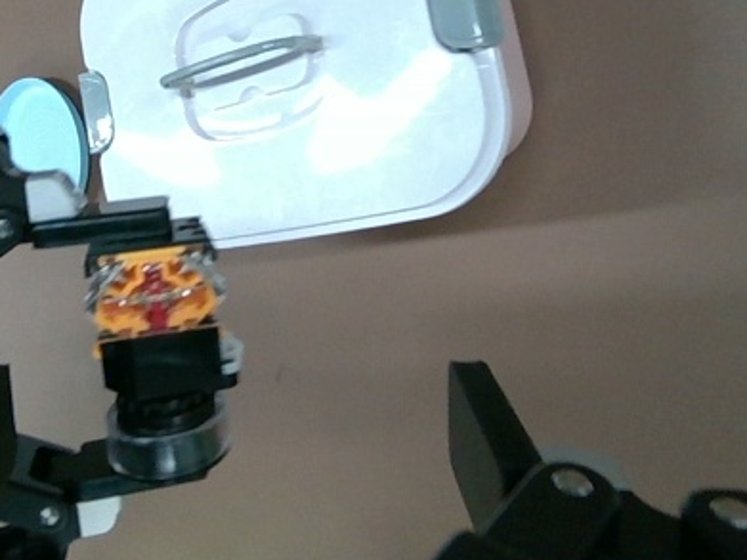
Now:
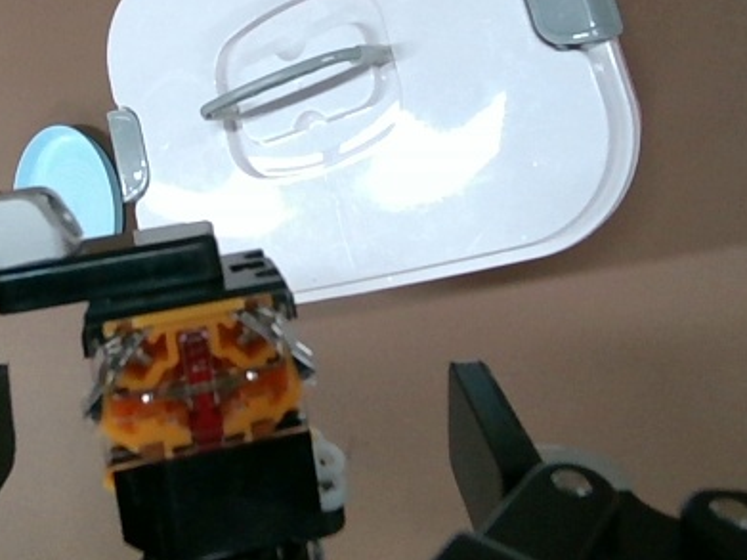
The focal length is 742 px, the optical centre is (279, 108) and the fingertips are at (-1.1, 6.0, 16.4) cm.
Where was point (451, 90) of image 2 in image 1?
[368, 78]
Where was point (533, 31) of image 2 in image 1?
[434, 35]
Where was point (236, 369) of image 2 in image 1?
[177, 288]
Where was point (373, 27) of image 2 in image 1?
[309, 19]
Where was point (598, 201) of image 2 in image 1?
[474, 175]
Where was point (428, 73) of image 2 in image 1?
[351, 63]
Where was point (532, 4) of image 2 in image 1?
[434, 13]
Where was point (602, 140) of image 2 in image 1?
[480, 127]
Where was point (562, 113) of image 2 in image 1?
[452, 104]
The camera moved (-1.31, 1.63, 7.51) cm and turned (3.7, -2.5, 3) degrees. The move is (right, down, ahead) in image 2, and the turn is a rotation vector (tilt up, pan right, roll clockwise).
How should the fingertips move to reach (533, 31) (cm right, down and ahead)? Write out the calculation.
Match in image 1: (434, 35)
Lens distortion: small
Corrected for the turn = (434, 35) rotated by (-3.7, 2.5, -3) degrees = (464, 74)
Disparity in x = 464 − 533 = -69 px
Pixels from centre = 464 − 279 = 185 px
Depth = (focal length × move right − pixels from centre × move ahead) ÷ disparity = (742 × (-1.31) − 185 × 7.51) ÷ (-69) = (-972.02 − 1389.35) ÷ (-69) = -2361.37 ÷ (-69) = 34.2 cm
Right of the camera = (x − centre x) × depth ÷ focal length = (533 − 279) × 34.2 ÷ 742 = 11.7 cm
Down from the camera = (y − centre y) × depth ÷ focal length = (31 − 108) × 34.2 ÷ 742 = -3.5 cm
Offset = (right, down, depth) − fingertips = (11.7, -3.5, 34.2) − (-1.1, 6.0, 16.4) = (12.8, -9.5, 17.8) cm
Between the fingers? no
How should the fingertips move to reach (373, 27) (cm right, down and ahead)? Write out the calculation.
Match in image 1: (309, 19)
Lens distortion: small
Corrected for the turn = (309, 19) rotated by (-3.7, 2.5, -3) degrees = (338, 65)
Disparity in y = 65 − 27 = 38 px
Pixels from centre = 65 − 108 = -43 px
Depth = (focal length × move down − pixels from centre × move ahead) ÷ disparity = (742 × 1.63 − (-43) × 7.51) ÷ 38 = (1209.46 − (-322.93)) ÷ 38 = 1532.39 ÷ 38 = 40.3 cm
Right of the camera = (x − centre x) × depth ÷ focal length = (373 − 279) × 40.3 ÷ 742 = 5.1 cm
Down from the camera = (y − centre y) × depth ÷ focal length = (27 − 108) × 40.3 ÷ 742 = -4.4 cm
Offset = (right, down, depth) − fingertips = (5.1, -4.4, 40.3) − (-1.1, 6.0, 16.4) = (6.2, -10.4, 23.9) cm
Between the fingers? no
